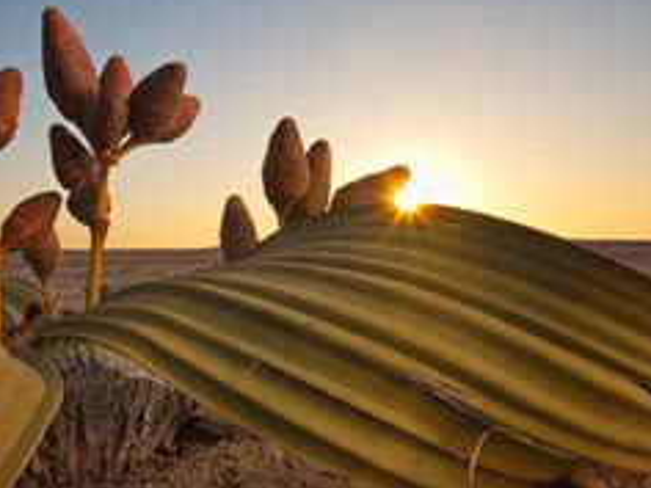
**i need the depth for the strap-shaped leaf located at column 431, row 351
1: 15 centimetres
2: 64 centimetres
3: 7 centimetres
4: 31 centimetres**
2

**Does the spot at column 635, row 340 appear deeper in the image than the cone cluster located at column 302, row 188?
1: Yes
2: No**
2

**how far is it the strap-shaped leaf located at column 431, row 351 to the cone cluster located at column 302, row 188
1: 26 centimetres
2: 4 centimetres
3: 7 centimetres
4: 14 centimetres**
1

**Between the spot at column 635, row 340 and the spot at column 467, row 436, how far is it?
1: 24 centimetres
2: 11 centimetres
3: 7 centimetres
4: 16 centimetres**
2

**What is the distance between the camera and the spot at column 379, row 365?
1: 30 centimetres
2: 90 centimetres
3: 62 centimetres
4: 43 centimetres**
3

